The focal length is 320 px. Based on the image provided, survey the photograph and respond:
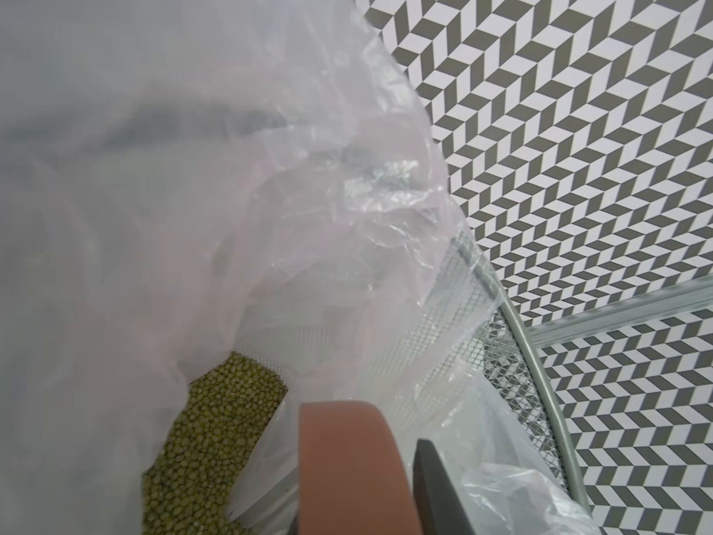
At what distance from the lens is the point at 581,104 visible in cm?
34.9

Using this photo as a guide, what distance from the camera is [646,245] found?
42.9 cm

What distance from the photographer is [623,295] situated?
488mm

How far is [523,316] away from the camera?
1.834 ft

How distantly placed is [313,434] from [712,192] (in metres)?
0.523

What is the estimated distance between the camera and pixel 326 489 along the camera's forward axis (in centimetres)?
6.3

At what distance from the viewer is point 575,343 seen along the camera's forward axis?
57.4cm

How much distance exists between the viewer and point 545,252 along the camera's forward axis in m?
0.468

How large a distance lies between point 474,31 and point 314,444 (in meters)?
0.390

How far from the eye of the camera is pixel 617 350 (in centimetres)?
52.9

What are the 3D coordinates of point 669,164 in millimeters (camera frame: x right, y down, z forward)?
(347, -107, 365)

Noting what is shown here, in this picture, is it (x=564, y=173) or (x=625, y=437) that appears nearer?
(x=564, y=173)

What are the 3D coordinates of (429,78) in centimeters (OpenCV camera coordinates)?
(8.2, -19.6, 36.7)

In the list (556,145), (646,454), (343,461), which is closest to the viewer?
(343,461)

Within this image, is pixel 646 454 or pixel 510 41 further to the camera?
pixel 646 454

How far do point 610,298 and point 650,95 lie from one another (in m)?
0.280

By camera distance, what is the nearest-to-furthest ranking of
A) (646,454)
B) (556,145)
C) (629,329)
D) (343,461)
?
(343,461) → (556,145) → (646,454) → (629,329)

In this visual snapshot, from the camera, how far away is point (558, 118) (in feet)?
1.188

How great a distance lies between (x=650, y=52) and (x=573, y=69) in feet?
0.201

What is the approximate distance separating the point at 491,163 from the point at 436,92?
106 mm

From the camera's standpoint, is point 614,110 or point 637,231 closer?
point 614,110

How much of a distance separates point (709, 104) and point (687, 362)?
333 millimetres

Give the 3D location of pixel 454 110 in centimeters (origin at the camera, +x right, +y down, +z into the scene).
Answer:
(11.3, -17.0, 38.1)
